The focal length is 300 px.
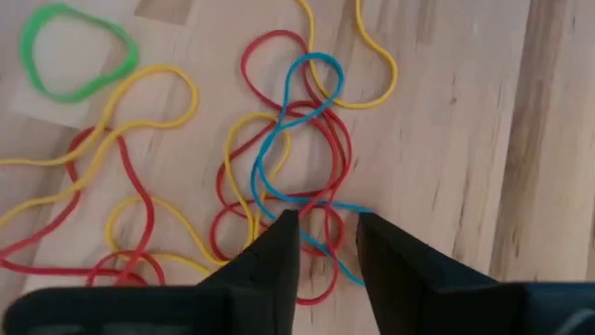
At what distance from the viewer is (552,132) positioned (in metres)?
0.150

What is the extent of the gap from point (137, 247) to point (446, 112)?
16.7 centimetres

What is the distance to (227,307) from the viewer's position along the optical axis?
0.035m

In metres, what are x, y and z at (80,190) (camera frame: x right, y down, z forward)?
(-0.114, 0.011, 0.153)

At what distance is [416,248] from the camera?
7.3 centimetres

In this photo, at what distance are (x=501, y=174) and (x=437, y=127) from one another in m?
0.039

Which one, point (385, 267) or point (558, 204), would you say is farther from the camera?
point (558, 204)

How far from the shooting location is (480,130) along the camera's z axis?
0.152m

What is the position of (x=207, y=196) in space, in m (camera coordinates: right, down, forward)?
(-0.048, 0.014, 0.151)

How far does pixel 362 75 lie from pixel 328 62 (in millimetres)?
19

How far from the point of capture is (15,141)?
15.8 cm

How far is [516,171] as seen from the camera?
0.486 feet

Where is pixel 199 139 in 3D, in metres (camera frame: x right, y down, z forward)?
(-0.053, -0.015, 0.156)

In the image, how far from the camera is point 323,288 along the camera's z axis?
14.3 centimetres

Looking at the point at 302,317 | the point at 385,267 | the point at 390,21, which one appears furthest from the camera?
the point at 390,21

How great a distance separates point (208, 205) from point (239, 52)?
8.3 centimetres

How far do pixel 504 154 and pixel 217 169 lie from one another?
0.145 meters

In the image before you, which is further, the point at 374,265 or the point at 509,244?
the point at 509,244

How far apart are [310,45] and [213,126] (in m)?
0.067

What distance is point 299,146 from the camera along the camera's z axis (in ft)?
0.504

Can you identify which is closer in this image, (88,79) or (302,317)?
(302,317)

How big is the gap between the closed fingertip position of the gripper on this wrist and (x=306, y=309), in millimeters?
59

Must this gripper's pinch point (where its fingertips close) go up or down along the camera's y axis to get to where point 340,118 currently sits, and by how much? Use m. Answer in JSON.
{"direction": "up", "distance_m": 0.044}

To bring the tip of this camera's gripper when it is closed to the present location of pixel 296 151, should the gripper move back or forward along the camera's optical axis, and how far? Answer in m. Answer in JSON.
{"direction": "forward", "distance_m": 0.044}

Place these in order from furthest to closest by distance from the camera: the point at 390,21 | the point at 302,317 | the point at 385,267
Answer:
the point at 390,21 > the point at 302,317 > the point at 385,267

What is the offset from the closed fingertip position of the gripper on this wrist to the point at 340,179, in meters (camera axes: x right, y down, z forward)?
(0.008, -0.013, 0.040)

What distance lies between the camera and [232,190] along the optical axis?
0.151 metres
